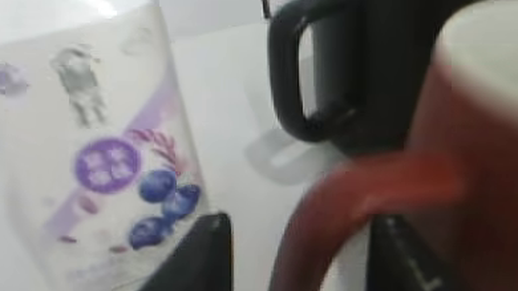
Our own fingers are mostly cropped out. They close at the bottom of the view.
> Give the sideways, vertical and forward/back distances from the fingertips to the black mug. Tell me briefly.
That's 2in to the right, 1in up and 4in forward.
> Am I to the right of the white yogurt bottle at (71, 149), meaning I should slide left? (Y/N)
Y
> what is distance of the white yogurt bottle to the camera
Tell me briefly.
About 7in.
